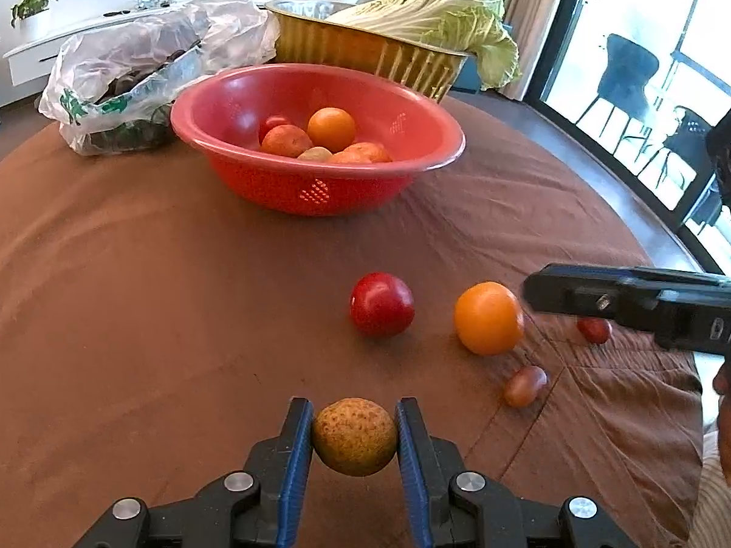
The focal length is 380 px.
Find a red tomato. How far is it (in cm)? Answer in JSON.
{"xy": [381, 304], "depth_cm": 16.6}
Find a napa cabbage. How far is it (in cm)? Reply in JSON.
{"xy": [444, 17], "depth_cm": 26.7}
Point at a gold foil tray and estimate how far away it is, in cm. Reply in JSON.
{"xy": [365, 51], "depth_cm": 27.6}
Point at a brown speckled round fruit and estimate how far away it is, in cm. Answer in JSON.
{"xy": [354, 438], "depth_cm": 10.6}
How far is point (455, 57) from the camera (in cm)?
29.7
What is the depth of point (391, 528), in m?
0.127
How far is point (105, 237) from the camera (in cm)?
19.1
